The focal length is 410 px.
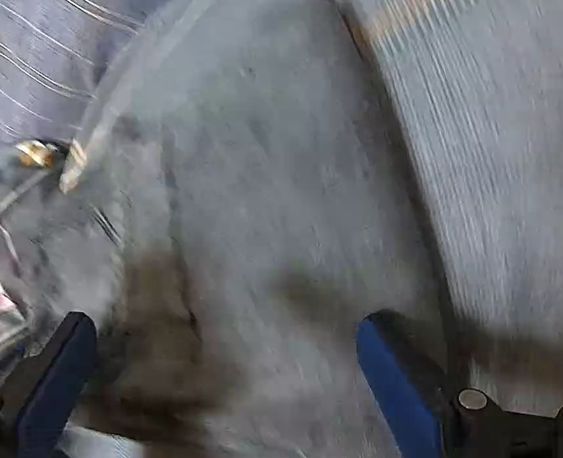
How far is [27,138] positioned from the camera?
0.607m

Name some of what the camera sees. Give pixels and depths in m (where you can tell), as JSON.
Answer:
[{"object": "grey bedsheet", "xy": [545, 71], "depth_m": 0.095}, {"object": "pants", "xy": [249, 236]}]

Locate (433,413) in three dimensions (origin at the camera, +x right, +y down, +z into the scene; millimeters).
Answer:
(33, 39, 76)

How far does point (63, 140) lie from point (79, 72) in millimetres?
153

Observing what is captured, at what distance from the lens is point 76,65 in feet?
1.695

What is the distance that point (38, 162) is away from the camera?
57.9 centimetres

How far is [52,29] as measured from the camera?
463 millimetres

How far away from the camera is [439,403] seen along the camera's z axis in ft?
0.256

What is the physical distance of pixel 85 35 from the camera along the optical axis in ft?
1.557

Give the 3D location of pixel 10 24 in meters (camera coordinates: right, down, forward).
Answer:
(-0.397, -0.305, 0.451)

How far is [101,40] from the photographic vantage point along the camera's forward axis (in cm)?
48.2

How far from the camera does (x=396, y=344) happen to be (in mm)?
102
